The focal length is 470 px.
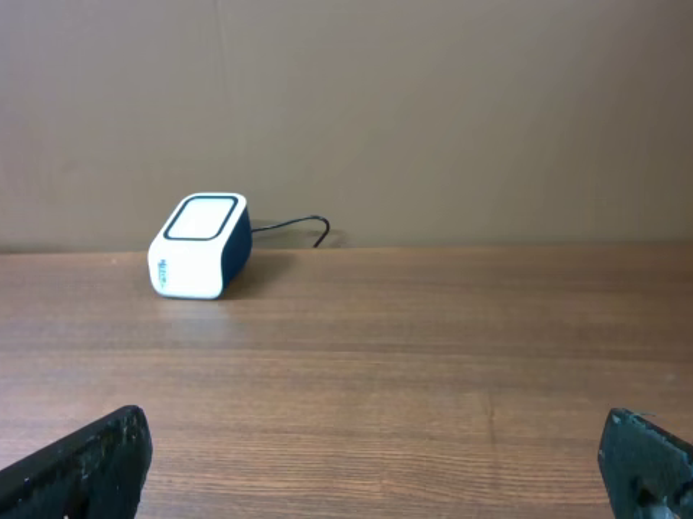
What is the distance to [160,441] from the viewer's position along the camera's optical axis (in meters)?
0.349

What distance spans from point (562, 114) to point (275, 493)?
0.508 metres

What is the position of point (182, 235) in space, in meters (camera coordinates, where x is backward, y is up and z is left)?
(-0.540, 0.027, 0.184)

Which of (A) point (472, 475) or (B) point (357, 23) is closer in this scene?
(A) point (472, 475)

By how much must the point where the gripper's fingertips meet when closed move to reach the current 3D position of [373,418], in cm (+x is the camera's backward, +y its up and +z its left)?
(-25.6, -8.5, -1.5)

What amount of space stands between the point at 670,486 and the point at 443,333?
376mm

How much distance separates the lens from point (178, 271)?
526 millimetres

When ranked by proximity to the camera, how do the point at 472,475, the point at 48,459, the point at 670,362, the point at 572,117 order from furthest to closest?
1. the point at 572,117
2. the point at 670,362
3. the point at 472,475
4. the point at 48,459

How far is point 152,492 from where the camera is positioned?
0.309m

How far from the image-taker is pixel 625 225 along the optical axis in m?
0.594

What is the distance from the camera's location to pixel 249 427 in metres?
0.355

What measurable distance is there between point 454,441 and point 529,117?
404mm

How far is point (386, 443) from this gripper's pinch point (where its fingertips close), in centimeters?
25.3

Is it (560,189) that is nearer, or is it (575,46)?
(575,46)

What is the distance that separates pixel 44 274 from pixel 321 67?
45.0cm

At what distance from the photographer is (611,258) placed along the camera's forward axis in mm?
556

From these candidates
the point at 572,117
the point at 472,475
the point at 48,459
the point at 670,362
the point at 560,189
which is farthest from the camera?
the point at 560,189

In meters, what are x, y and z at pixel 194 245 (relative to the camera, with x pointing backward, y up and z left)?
(-0.524, 0.015, 0.166)

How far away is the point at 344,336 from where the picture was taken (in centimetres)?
45.3

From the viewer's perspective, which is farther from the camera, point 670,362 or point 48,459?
point 670,362

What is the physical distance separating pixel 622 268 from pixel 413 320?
0.271m

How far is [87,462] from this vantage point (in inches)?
3.06

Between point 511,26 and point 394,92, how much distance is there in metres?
0.149

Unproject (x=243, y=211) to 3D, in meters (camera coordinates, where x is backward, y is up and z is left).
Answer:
(-0.566, 0.058, 0.122)

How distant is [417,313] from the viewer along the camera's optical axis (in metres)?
0.478

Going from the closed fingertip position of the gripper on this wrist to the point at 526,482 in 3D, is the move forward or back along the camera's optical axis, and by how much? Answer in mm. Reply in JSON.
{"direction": "forward", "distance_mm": 195}

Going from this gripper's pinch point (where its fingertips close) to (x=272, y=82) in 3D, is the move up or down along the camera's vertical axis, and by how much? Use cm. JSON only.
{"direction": "up", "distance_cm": 25.0}
